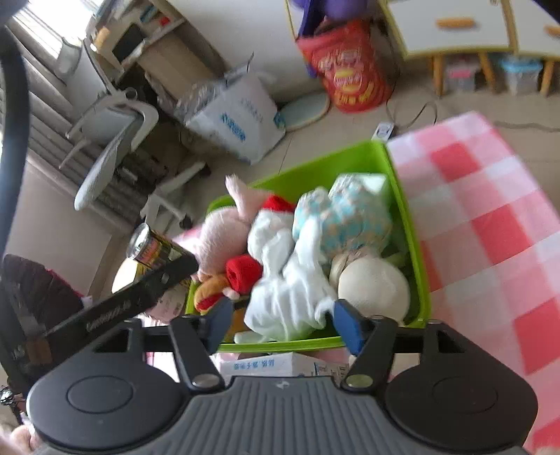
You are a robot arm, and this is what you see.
- the surface at 70,330 camera depth: 10.5 cm
- depth to the surface at 115,205: 137.5 cm
- distance from the surface at 245,35 to the blue-patterned plush near 350,214: 115.7 cm
- the bin near 408,217 camera depth: 19.5 cm
- closer to camera (the white cloth toy near 287,287 vs the surface at 87,291): The white cloth toy near 287,287
